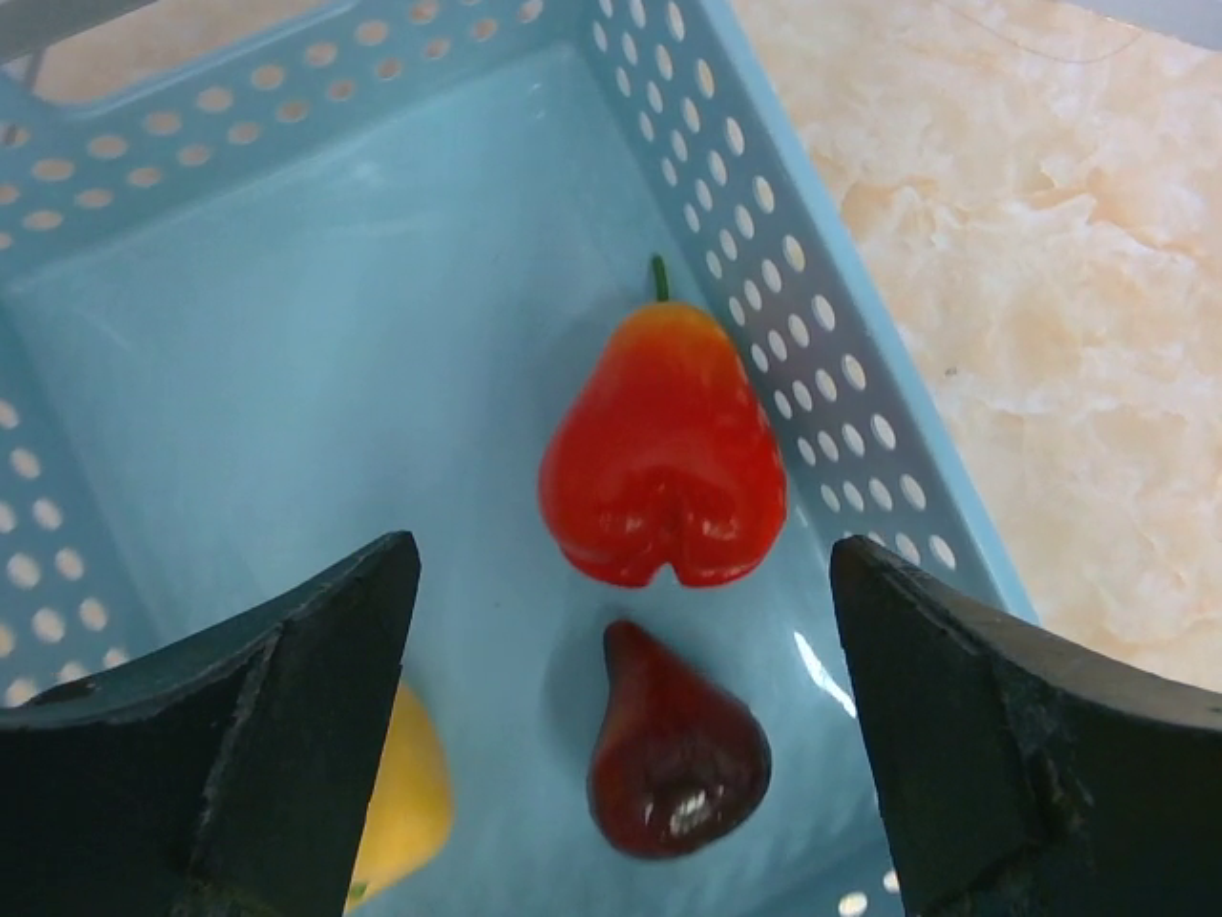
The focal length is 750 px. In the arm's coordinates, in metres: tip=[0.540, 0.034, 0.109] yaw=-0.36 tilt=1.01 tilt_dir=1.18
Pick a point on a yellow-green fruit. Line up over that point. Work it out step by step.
Yellow-green fruit: pixel (409, 816)
Where the gripper would land: (619, 557)
Error right in the image ~ -0.050 m
Error up in the image ~ -0.061 m
Image right, in the arm's axes = (cos(yaw), sin(yaw)) = (cos(-0.36), sin(-0.36)) = (0.936, -0.352)
Image up, in the arm's axes = (-sin(yaw), cos(yaw)) = (0.352, 0.936)
Move = error right * image right + error up * image up = -0.050 * (0.936, -0.352) + (-0.061) * (0.352, 0.936) = (-0.068, -0.039) m
Goal = tip + move = (0.540, 0.034) + (-0.068, -0.039) = (0.472, -0.005) m
Distance to move = sqrt((-0.068)**2 + (-0.039)**2) = 0.078 m
Lined up before the move (within 0.02 m)? 0.078 >= 0.02, so no
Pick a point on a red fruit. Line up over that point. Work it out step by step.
Red fruit: pixel (680, 772)
Where the gripper would land: (619, 557)
Error right in the image ~ 0.016 m
Error up in the image ~ -0.053 m
Image right, in the arm's axes = (cos(yaw), sin(yaw)) = (cos(-0.36), sin(-0.36)) = (0.936, -0.352)
Image up, in the arm's axes = (-sin(yaw), cos(yaw)) = (0.352, 0.936)
Move = error right * image right + error up * image up = 0.016 * (0.936, -0.352) + (-0.053) * (0.352, 0.936) = (-0.004, -0.055) m
Goal = tip + move = (0.540, 0.034) + (-0.004, -0.055) = (0.536, -0.021) m
Distance to move = sqrt((-0.004)**2 + (-0.055)**2) = 0.055 m
Lined up before the move (within 0.02 m)? 0.055 >= 0.02, so no
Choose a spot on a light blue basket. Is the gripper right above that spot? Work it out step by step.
Light blue basket: pixel (319, 276)
Where the gripper would land: (619, 557)
Error right in the image ~ -0.091 m
Error up in the image ~ 0.085 m
Image right, in the arm's axes = (cos(yaw), sin(yaw)) = (cos(-0.36), sin(-0.36)) = (0.936, -0.352)
Image up, in the arm's axes = (-sin(yaw), cos(yaw)) = (0.352, 0.936)
Move = error right * image right + error up * image up = -0.091 * (0.936, -0.352) + 0.085 * (0.352, 0.936) = (-0.055, 0.112) m
Goal = tip + move = (0.540, 0.034) + (-0.055, 0.112) = (0.485, 0.146) m
Distance to move = sqrt((-0.055)**2 + 0.112**2) = 0.125 m
Lined up (within 0.02 m)? 0.125 >= 0.02, so no
